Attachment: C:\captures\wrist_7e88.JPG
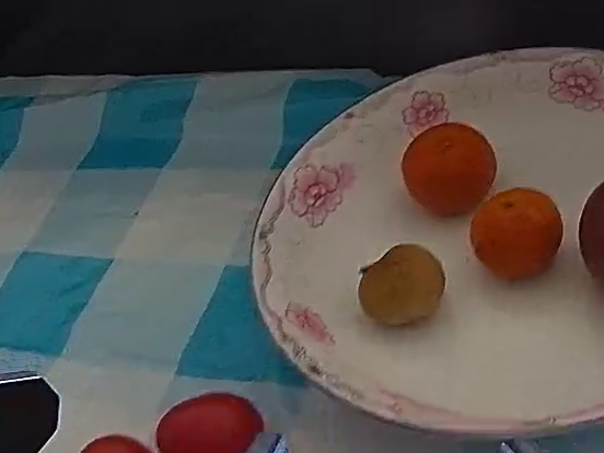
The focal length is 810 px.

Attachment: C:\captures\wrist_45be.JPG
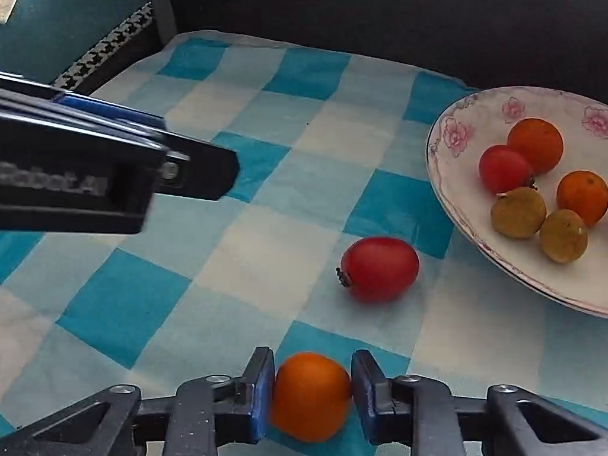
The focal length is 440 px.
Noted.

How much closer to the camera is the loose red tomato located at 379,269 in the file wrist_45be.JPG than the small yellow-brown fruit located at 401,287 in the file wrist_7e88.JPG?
8 centimeters.

